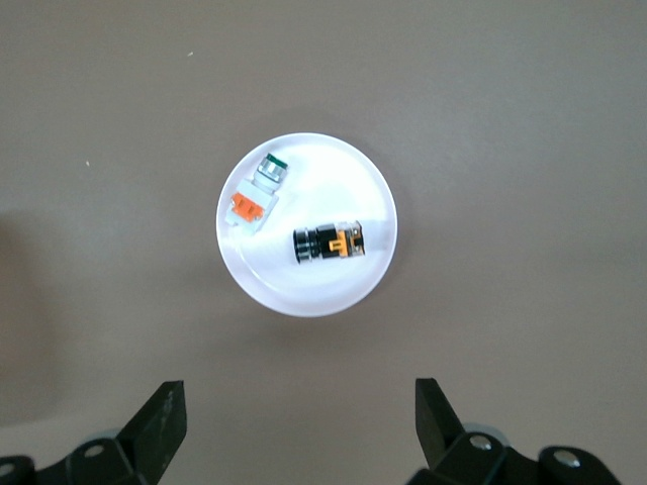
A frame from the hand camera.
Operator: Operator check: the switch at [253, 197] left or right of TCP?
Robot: My answer: left.
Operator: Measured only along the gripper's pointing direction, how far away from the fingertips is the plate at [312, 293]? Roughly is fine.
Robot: Approximately 25 cm.
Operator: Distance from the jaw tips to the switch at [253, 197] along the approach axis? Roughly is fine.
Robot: Looks like 23 cm.
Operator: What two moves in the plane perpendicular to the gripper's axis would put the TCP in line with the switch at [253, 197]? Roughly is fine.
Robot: It's 6 cm to the left and 8 cm up in the gripper's frame.
